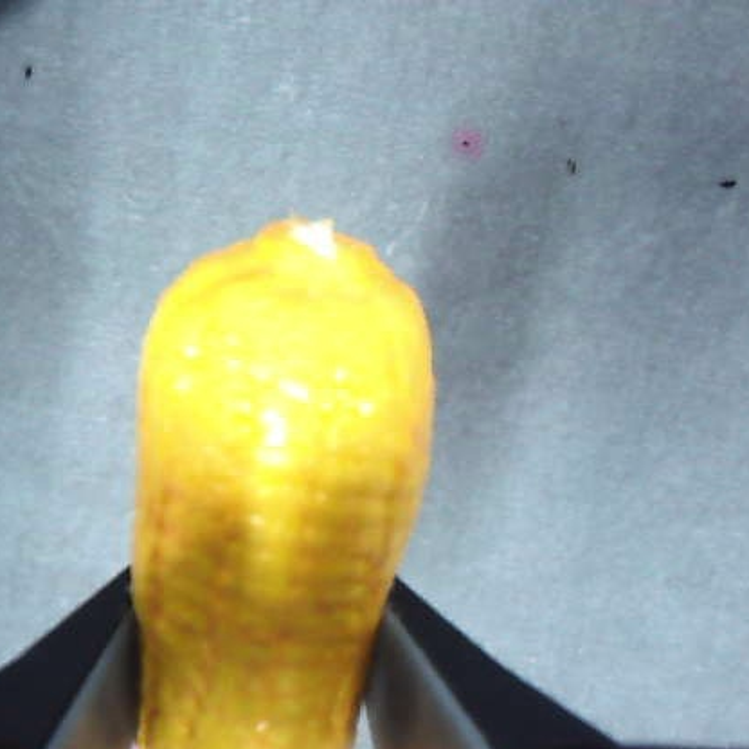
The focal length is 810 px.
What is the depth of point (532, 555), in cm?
28.6
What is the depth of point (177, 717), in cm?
10.7
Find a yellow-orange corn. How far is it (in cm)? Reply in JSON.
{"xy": [288, 386], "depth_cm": 9.3}
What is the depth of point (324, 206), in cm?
29.0
